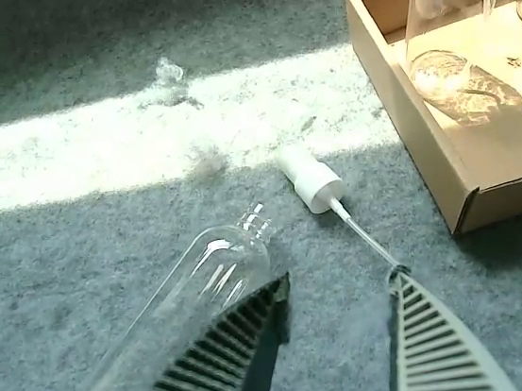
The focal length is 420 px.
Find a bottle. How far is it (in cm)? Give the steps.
Pixel: (225, 264)
Endpoints: (91, 387), (270, 224)
Apparent size = sqrt((270 - 91)^2 + (387 - 224)^2) = 242 px
Real size: about 11.9 cm
Distance from the camera = focal length * real size / apparent size = 420 * 11.9 / 242 = 20.7 cm
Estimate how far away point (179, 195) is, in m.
0.25
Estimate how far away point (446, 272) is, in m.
0.21
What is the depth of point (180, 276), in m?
0.23
